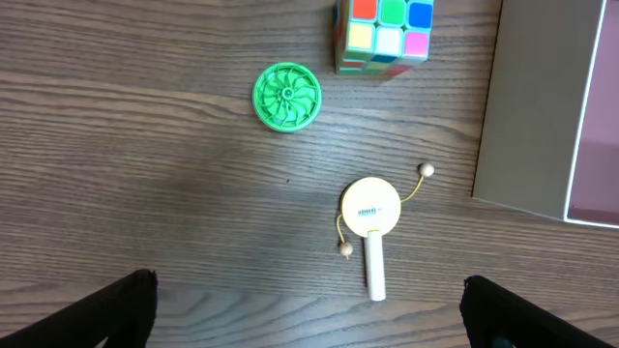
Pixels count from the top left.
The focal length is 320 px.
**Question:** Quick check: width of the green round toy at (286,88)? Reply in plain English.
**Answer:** Just about 0.051 m.

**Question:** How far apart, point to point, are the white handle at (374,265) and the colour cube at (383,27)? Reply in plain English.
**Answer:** Looks like 0.181 m.

